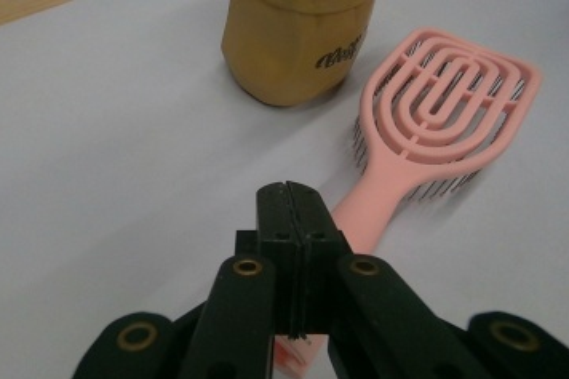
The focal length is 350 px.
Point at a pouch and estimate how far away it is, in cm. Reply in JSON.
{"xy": [293, 48], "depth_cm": 17.3}
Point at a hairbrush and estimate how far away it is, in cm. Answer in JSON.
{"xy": [427, 112], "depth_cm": 17.0}
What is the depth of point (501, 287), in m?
0.160
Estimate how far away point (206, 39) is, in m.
0.235
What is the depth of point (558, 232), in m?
0.177
